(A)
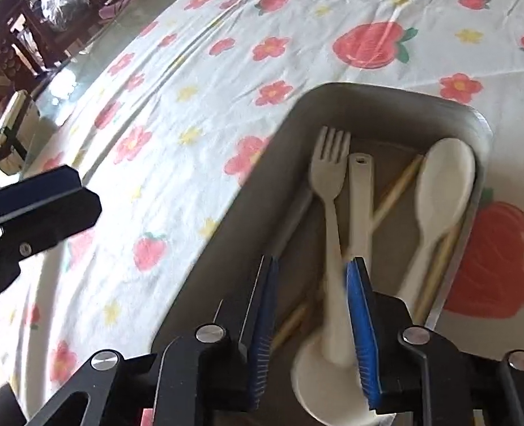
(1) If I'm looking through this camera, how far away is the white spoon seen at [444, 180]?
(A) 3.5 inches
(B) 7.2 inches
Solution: (B)
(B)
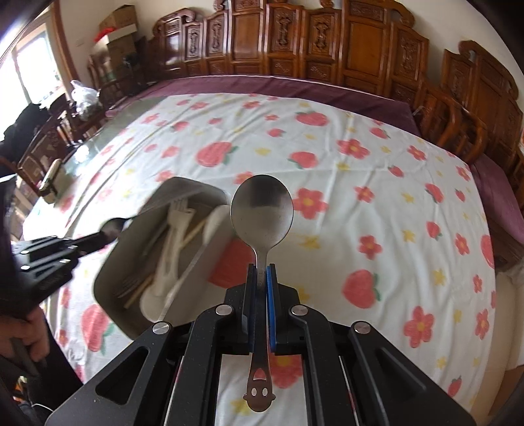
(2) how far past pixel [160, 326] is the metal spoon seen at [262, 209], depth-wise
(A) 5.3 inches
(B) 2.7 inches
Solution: (B)
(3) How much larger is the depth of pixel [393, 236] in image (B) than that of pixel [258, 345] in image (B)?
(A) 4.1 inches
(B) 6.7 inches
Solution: (B)
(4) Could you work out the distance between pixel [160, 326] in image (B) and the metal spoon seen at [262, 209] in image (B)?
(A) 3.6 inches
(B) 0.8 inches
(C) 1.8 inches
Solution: (A)
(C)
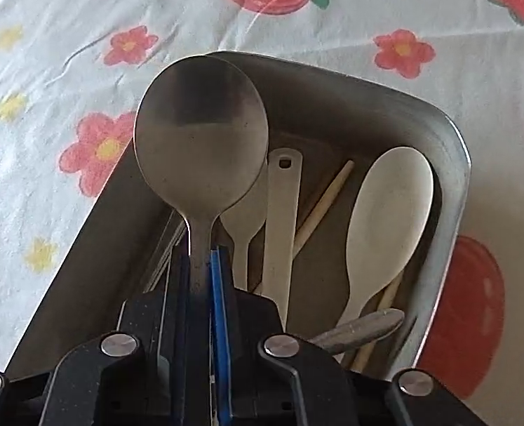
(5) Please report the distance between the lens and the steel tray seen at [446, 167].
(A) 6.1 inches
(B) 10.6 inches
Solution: (A)
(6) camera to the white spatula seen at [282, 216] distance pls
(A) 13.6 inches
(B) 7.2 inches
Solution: (B)
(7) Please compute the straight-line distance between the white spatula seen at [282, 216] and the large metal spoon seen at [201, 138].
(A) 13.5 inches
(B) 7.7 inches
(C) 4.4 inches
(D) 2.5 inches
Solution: (D)
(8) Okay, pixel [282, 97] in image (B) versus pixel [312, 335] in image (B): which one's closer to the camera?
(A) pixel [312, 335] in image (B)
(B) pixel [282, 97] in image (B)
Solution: (A)
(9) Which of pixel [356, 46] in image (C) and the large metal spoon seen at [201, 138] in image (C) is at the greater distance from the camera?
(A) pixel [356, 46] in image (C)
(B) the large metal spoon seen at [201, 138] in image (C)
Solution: (A)
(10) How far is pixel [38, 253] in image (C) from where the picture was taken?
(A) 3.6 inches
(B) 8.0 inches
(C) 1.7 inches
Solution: (B)
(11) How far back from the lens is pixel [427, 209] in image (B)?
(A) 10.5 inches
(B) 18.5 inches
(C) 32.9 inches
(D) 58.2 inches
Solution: (A)
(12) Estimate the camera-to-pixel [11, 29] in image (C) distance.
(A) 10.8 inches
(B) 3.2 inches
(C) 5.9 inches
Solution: (A)
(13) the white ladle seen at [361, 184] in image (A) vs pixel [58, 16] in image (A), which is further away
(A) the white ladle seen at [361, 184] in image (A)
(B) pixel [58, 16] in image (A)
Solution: (B)
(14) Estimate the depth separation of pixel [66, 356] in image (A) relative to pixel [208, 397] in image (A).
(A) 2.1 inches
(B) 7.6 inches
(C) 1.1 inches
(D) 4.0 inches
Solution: (B)
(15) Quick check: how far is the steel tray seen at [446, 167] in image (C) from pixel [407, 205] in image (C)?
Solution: 0.9 inches
